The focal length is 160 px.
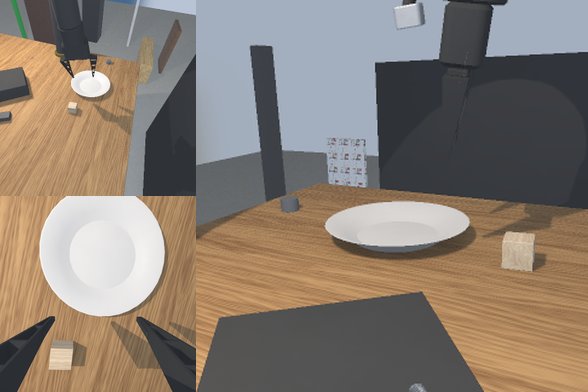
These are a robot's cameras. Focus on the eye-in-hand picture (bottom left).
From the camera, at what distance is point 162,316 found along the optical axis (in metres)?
0.296

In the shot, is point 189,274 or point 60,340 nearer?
point 60,340

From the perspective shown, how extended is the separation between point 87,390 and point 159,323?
0.595 ft

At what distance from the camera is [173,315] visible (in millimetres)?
300

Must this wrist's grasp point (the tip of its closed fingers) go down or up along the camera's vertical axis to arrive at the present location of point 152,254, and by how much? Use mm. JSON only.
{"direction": "up", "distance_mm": 90}

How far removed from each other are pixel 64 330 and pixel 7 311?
0.317 feet

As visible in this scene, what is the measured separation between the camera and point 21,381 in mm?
87

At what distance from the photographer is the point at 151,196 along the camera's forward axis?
26.8cm

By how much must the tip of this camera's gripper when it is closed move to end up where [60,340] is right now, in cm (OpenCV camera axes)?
(-6.2, 5.5, 11.4)

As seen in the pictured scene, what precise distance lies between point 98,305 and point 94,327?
46 mm

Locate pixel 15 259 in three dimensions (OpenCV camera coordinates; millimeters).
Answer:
(-127, -53, 243)

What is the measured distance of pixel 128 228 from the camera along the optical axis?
26.1 centimetres

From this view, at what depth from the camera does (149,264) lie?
0.266 m

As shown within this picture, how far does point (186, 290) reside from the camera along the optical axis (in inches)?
11.77

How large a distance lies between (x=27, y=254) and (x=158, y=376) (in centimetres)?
32.6

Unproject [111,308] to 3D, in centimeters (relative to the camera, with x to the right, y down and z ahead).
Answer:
(2.2, 2.4, 25.7)

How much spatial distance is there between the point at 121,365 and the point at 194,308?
0.584ft

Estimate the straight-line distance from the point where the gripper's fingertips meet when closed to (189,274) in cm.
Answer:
23.5

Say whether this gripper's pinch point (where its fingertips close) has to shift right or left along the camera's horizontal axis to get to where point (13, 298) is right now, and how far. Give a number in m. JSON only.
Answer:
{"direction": "left", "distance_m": 0.131}

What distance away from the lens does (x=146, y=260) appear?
0.267m

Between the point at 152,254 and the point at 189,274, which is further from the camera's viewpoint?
the point at 189,274

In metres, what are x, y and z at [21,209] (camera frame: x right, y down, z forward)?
(-0.116, -0.128, 0.236)

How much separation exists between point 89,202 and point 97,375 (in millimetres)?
293

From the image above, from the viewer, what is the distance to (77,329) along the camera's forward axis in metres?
0.271

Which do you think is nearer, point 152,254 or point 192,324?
point 152,254
